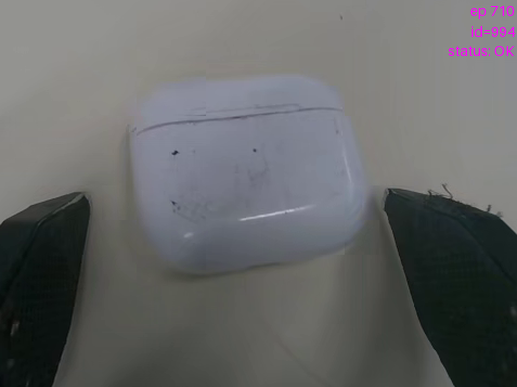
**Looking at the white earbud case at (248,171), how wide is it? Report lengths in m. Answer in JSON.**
{"answer_m": 0.049}

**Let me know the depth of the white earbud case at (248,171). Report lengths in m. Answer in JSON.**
{"answer_m": 0.085}

